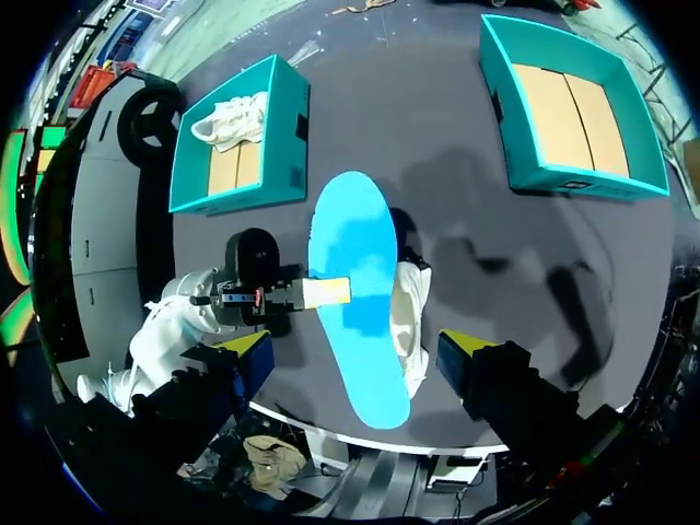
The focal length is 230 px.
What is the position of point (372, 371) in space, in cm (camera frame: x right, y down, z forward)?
(1.6, 10.8, 19.0)

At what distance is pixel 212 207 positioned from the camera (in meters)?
0.470

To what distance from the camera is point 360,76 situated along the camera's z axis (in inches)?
16.02

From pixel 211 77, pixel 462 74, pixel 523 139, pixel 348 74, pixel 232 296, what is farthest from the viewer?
pixel 211 77

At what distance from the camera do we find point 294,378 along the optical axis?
522 millimetres

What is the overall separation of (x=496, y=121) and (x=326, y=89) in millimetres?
372

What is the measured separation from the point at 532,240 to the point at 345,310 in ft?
1.153

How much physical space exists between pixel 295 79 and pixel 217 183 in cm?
36.9

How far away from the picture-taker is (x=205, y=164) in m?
0.563

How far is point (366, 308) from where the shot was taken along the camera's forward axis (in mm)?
194

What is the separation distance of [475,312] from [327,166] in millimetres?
401

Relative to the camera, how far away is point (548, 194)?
0.988ft

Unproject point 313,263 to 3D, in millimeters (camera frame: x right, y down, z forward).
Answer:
(-40, 10, 221)

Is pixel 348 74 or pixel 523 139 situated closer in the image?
pixel 523 139

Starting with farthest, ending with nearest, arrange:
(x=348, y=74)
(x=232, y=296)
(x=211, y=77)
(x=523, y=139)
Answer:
(x=211, y=77) → (x=348, y=74) → (x=523, y=139) → (x=232, y=296)

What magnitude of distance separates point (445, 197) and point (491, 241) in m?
0.112

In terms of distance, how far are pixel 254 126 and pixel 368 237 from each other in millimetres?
439

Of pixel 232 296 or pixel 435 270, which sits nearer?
pixel 232 296

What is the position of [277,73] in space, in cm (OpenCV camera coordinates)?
(-15.1, -34.7, 33.4)

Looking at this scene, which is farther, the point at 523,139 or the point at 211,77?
the point at 211,77

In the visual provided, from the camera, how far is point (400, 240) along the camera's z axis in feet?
1.343

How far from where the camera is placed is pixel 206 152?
1.834 feet

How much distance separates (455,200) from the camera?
369 mm
